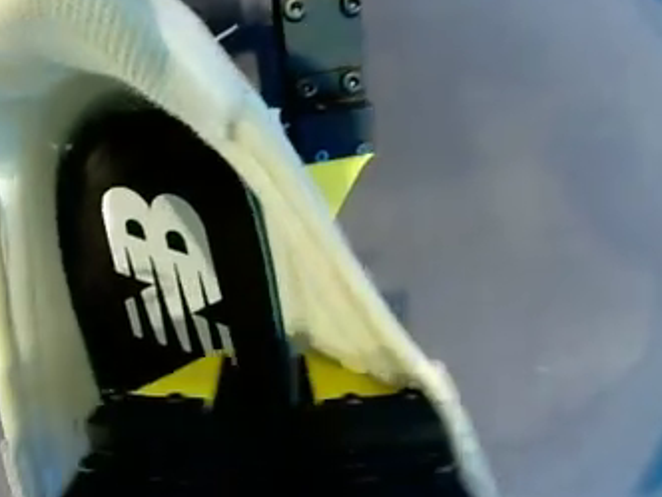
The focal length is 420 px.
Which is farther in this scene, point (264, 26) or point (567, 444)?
point (567, 444)

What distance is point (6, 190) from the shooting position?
6.5 centimetres

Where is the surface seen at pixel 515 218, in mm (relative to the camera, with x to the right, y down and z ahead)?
(87, -12, 186)

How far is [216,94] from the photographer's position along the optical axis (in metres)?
0.059

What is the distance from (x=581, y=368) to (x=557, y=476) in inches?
2.85

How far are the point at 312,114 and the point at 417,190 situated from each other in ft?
0.282

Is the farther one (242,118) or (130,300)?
(130,300)

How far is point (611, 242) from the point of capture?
0.670 ft

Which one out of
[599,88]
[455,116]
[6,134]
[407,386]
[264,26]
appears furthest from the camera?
[599,88]

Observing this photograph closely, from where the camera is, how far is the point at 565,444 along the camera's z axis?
205mm

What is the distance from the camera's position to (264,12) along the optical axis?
0.155 metres

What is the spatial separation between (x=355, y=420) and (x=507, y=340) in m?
0.138

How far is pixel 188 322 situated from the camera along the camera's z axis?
0.353 feet

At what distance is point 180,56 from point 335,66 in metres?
0.049

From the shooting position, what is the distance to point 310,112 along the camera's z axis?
97mm

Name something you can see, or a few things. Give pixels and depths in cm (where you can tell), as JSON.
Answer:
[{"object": "shoe", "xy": [32, 302]}, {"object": "black insole", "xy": [158, 274], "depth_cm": 10.4}]

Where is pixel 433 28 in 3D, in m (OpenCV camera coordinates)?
(0.051, -0.099, 0.173)

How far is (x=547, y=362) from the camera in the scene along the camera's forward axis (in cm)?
19.5
